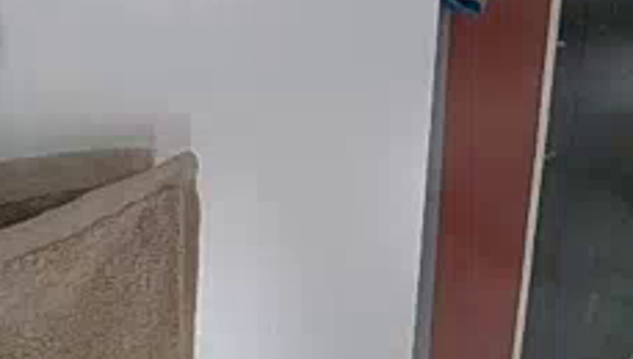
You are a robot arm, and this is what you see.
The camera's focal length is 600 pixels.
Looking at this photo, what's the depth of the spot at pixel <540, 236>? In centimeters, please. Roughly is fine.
317 cm.
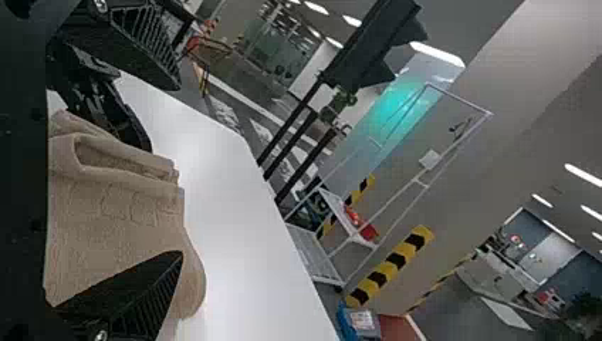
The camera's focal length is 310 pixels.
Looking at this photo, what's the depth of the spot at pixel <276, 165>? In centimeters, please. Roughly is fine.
265 cm.
